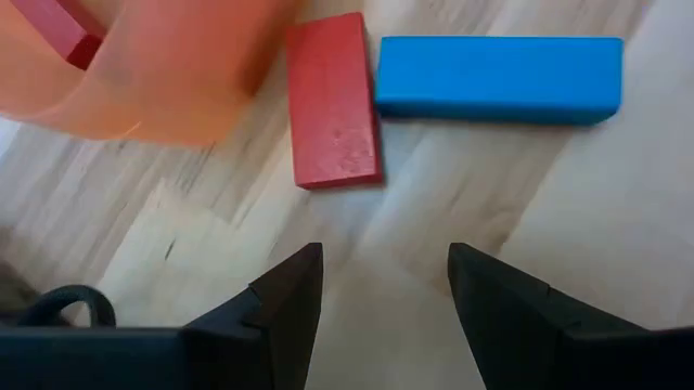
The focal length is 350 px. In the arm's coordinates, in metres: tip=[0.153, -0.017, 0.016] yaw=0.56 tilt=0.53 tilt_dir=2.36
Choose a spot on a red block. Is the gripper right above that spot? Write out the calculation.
Red block: at (336, 147)
Spot straight below the gripper: (384, 259)
Error right in the picture ~ -0.014 m
Error up in the picture ~ 0.037 m
Picture right, in the arm's axes = (cos(yaw), sin(yaw)) = (cos(0.56), sin(0.56)) = (0.847, 0.531)
Picture up, in the arm's axes = (-sin(yaw), cos(yaw)) = (-0.531, 0.847)
Move = error right * picture right + error up * picture up = -0.014 * (0.847, 0.531) + 0.037 * (-0.531, 0.847) = (-0.032, 0.024) m
New position = tip + move = (0.153, -0.017) + (-0.032, 0.024) = (0.121, 0.007) m
Distance to move = sqrt((-0.032)**2 + 0.024**2) = 0.040 m
Lined up (within 0.02 m)? 0.040 >= 0.02, so no
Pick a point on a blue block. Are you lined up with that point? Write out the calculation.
Blue block: at (528, 80)
Spot straight below the gripper: (384, 259)
Error right in the picture ~ 0.047 m
Error up in the picture ~ 0.054 m
Picture right, in the arm's axes = (cos(yaw), sin(yaw)) = (cos(0.56), sin(0.56)) = (0.847, 0.531)
Picture up, in the arm's axes = (-sin(yaw), cos(yaw)) = (-0.531, 0.847)
Move = error right * picture right + error up * picture up = 0.047 * (0.847, 0.531) + 0.054 * (-0.531, 0.847) = (0.011, 0.071) m
New position = tip + move = (0.153, -0.017) + (0.011, 0.071) = (0.164, 0.054) m
Distance to move = sqrt(0.011**2 + 0.071**2) = 0.072 m
Lined up (within 0.02 m)? 0.072 >= 0.02, so no
